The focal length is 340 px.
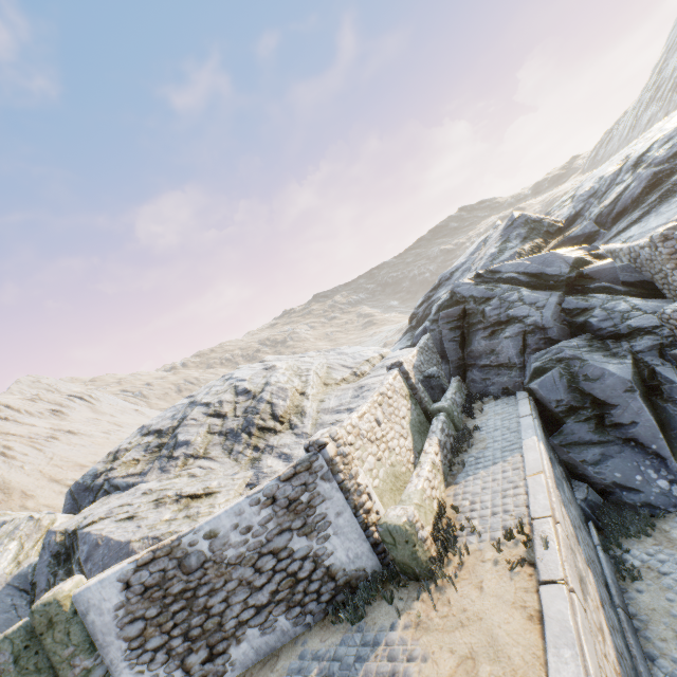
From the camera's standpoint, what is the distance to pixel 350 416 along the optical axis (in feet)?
29.0

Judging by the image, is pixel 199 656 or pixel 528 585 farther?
pixel 199 656

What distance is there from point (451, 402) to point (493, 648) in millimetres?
8501

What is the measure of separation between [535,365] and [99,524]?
14317mm

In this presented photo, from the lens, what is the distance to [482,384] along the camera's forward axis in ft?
47.0

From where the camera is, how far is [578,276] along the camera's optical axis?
12.6m

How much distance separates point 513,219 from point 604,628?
19.6m

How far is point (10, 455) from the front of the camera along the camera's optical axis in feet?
111

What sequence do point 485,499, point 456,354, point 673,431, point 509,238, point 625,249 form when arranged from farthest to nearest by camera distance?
point 509,238 → point 456,354 → point 625,249 → point 673,431 → point 485,499

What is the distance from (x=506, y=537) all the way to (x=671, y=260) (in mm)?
9205

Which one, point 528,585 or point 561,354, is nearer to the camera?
point 528,585

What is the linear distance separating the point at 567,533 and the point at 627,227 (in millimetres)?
15773

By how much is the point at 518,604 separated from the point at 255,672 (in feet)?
17.0

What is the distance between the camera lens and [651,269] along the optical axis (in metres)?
11.1

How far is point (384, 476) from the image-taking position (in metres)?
8.60

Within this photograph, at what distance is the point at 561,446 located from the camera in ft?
34.2

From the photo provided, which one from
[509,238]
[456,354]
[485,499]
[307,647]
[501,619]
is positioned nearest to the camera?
[501,619]

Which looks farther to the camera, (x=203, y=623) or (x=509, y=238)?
(x=509, y=238)

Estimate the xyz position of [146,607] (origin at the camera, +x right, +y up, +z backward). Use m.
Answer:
(-3.79, -5.32, -6.69)

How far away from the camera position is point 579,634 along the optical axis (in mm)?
4398

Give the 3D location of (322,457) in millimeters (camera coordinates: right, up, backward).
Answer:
(-349, -2534, -7207)

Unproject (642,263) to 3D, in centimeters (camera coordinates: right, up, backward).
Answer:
(1028, 252, -1145)

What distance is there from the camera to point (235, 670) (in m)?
6.74
